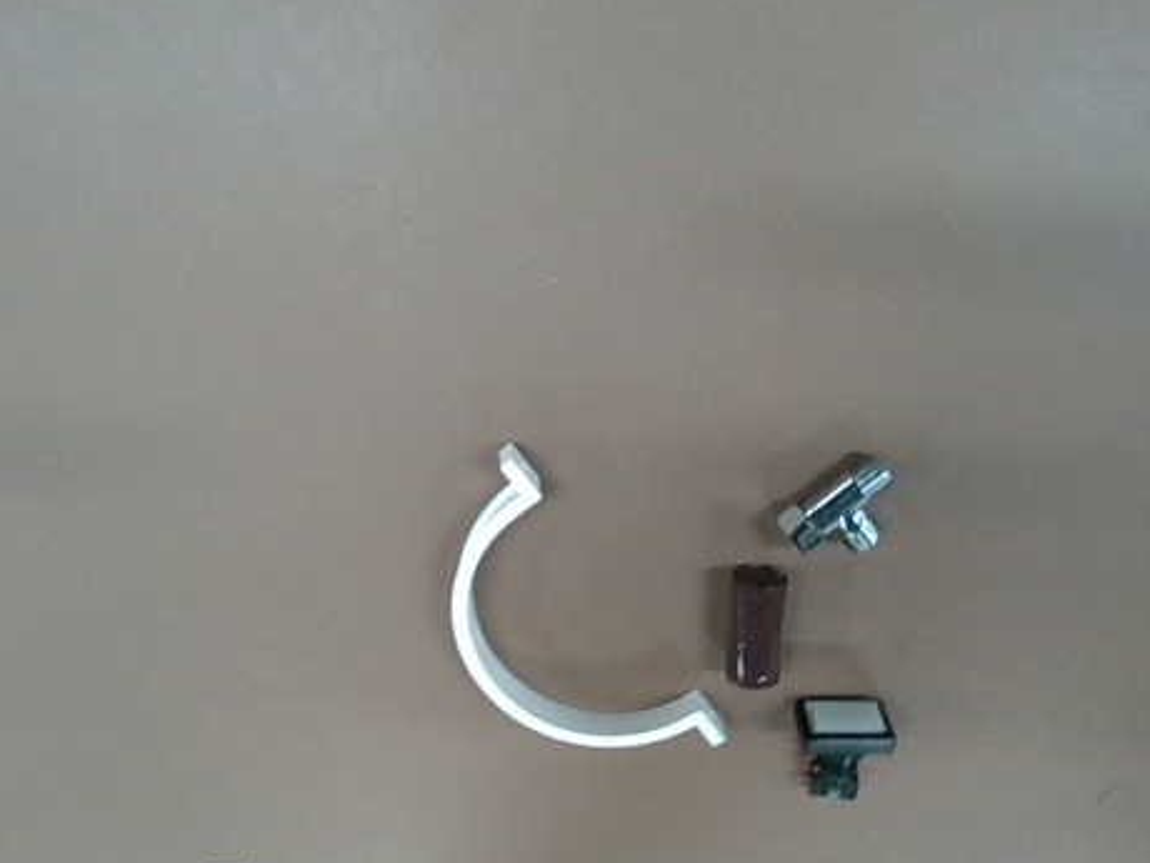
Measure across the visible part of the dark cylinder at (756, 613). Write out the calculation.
Real span ≈ 6.4 cm
Edges: (750, 687), (760, 567)
Apparent span = √((760 - 750)² + (687 - 567)²) = 120 px
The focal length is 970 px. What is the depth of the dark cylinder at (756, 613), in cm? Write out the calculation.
Distance from the camera = focal length × real span / apparent span = 970 × 6.4 / 120 = 51.7 cm
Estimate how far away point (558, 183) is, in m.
0.438
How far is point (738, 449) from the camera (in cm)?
49.0
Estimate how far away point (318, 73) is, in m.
0.420
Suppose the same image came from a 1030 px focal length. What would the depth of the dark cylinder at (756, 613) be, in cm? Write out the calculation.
Distance from the camera = focal length × real span / apparent span = 1030 × 6.4 / 120 = 54.9 cm
